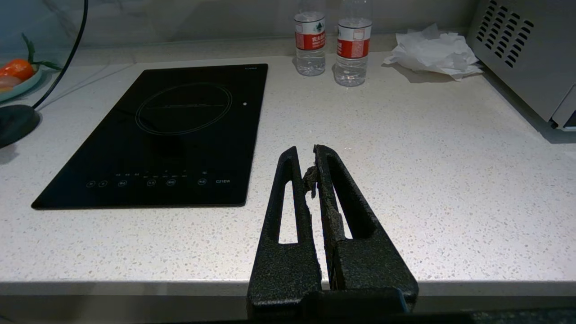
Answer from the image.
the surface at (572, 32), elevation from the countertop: 142 mm
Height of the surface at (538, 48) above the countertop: 104 mm
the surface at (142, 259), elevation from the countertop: 0 mm
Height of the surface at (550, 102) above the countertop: 50 mm
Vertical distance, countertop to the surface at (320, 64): 20 mm
